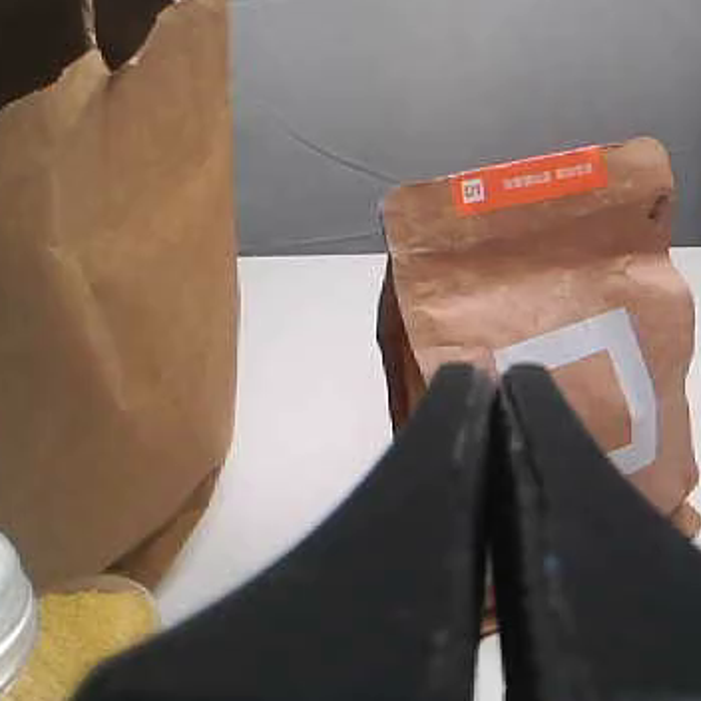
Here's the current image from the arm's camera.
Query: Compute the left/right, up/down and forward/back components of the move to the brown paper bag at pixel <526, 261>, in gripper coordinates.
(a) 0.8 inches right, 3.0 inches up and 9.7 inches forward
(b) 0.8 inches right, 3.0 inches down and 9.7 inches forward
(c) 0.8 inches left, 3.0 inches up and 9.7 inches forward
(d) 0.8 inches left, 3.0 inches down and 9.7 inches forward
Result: (b) 0.8 inches right, 3.0 inches down and 9.7 inches forward
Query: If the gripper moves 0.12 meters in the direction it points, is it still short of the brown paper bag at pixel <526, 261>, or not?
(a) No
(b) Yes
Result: (b) Yes
